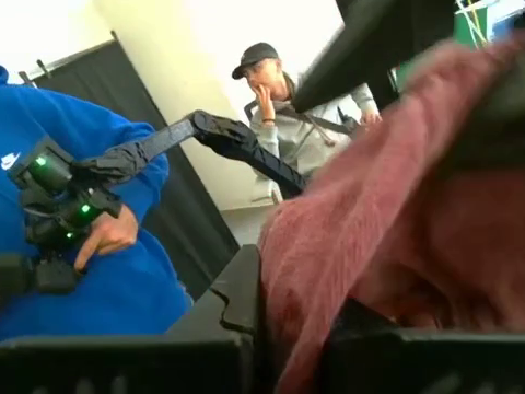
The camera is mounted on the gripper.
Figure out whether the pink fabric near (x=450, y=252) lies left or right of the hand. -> right
